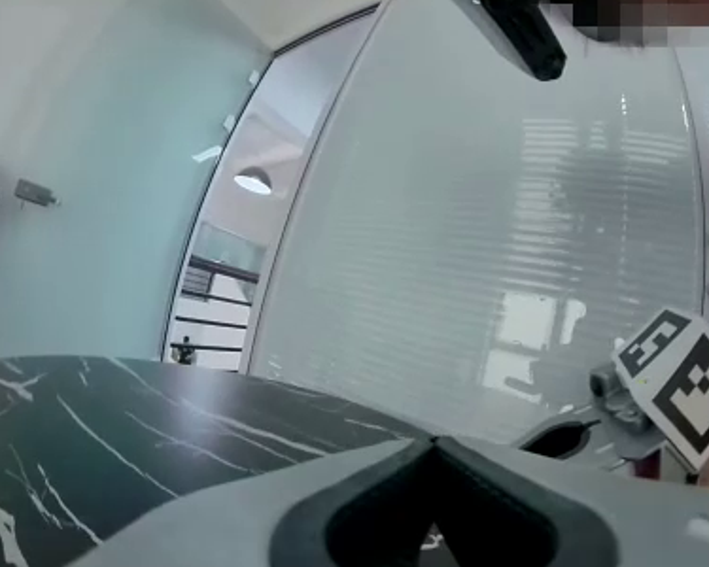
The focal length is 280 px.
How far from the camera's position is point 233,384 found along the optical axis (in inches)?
22.16

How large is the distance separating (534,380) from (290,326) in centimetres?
67.1

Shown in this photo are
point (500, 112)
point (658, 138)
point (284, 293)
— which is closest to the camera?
point (658, 138)

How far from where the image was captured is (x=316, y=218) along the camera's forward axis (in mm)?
902

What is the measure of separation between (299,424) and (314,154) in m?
0.872

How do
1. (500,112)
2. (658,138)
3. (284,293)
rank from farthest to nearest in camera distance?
(284,293)
(500,112)
(658,138)

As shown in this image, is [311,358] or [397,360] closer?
[397,360]

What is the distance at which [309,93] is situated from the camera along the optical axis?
1.905 m

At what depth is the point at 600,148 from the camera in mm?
443

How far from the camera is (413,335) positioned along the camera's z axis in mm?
617

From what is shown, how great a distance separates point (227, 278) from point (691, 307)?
8.073 ft

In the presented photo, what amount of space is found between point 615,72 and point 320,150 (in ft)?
3.046

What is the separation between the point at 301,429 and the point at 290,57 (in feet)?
7.071

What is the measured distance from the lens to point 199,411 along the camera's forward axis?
1.351ft

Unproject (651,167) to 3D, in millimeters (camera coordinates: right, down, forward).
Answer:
(588, -265, 367)

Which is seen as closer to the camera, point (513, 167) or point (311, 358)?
point (513, 167)

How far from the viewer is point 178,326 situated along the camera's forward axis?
195.6 cm

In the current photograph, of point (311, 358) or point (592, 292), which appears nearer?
point (592, 292)

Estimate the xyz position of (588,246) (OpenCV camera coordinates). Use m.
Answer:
(0.442, -0.081, 0.427)

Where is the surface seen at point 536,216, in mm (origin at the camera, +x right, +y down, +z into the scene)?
(368, -149, 506)

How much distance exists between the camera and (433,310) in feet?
1.969

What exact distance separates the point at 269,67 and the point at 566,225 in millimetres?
2124

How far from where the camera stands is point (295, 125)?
2190 millimetres
